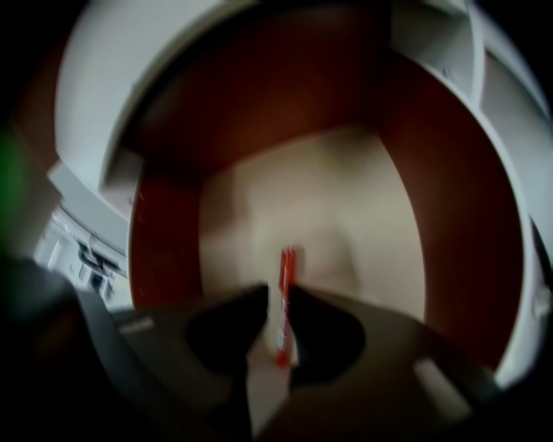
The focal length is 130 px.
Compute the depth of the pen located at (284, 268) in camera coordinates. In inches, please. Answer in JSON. {"answer_in": 4.9}
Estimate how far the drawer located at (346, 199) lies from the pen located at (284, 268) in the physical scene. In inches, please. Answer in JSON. {"answer_in": 3.7}
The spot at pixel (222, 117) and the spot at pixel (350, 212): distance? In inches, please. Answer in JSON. {"answer_in": 6.5}
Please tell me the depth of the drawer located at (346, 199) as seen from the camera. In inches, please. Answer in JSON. {"answer_in": 5.1}
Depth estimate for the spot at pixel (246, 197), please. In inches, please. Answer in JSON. {"answer_in": 6.6}
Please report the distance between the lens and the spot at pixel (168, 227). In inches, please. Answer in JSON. {"answer_in": 5.5}
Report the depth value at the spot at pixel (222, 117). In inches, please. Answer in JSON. {"answer_in": 4.3}
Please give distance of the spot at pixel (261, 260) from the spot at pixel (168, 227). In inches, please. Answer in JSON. {"answer_in": 5.0}
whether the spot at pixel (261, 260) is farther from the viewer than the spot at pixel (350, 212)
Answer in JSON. {"answer": true}
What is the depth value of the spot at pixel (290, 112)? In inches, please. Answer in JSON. {"answer_in": 4.6}
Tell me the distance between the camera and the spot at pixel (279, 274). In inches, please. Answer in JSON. {"answer_in": 5.4}
